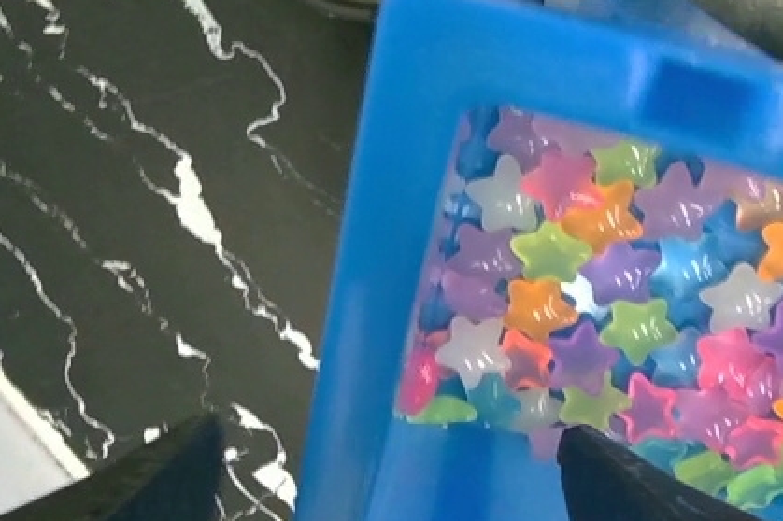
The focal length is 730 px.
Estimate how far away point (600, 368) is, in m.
0.216
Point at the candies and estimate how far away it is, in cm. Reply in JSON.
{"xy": [643, 335], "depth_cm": 20.9}
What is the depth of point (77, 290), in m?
0.245
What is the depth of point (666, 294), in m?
0.203
